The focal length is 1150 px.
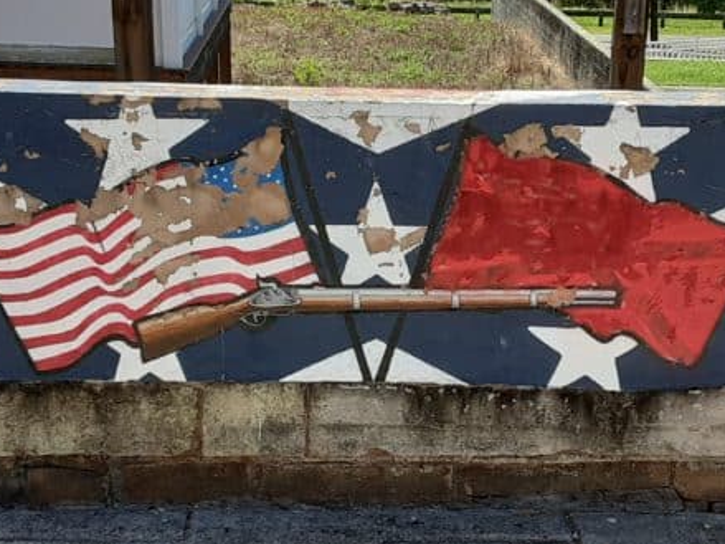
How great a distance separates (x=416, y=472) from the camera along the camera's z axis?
5.02 meters

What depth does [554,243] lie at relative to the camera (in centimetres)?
475

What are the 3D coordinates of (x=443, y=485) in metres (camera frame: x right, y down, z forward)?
(0.36, 0.94, 5.03)

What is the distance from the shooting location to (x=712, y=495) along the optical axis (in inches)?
199

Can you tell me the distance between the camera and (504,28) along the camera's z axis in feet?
99.0

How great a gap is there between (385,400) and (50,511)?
1.51 metres

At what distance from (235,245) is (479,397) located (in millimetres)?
1230

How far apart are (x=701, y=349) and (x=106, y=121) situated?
2648mm

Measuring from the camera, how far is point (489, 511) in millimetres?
4997

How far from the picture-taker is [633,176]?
468 centimetres

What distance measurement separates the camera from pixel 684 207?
15.4 feet

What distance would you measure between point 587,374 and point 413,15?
32.1 metres

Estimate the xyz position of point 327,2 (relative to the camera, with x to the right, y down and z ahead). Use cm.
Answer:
(-120, -937, 4007)

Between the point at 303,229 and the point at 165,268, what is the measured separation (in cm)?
59

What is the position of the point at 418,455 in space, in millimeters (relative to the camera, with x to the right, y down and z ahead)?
(245, 798, 4990)

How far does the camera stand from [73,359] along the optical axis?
4.83m

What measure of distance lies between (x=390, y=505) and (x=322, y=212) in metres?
1.35

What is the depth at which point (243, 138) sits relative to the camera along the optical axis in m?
4.64
